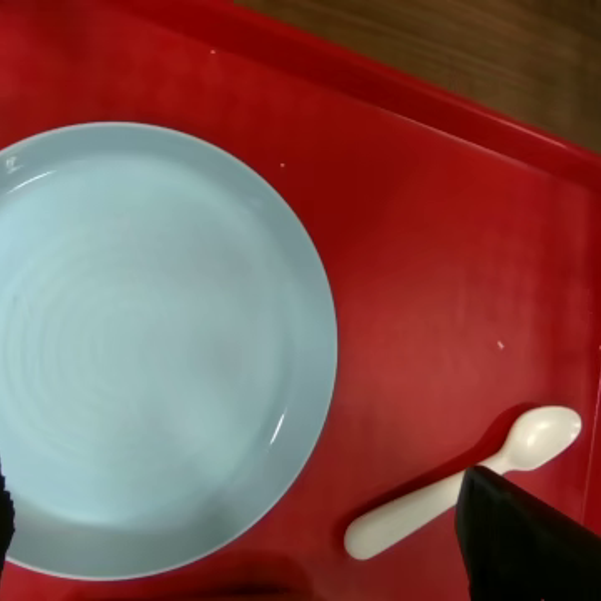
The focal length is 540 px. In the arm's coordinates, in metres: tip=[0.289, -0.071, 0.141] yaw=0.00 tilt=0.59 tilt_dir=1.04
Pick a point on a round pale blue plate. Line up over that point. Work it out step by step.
Round pale blue plate: at (109, 341)
Spot straight below the gripper: (119, 392)
Gap right in the image ≈ -0.005 m
Gap up in the image ≈ 0.023 m
Image right, in the arm's axes = (cos(yaw), sin(yaw)) = (cos(0.00), sin(0.00)) = (1.000, 0.000)
Image up, in the arm's axes = (-sin(yaw), cos(yaw)) = (0.000, 1.000)
Move = gap right × image right + gap up × image up = -0.005 × (1.000, 0.000) + 0.023 × (0.000, 1.000) = (-0.005, 0.023) m
New position = tip + move = (0.289, -0.071) + (-0.005, 0.023) = (0.284, -0.048) m
Distance to move = √((-0.005)² + 0.023²) = 0.024 m
Lined up already (within 0.02 m)? 0.024 ≥ 0.02, so no
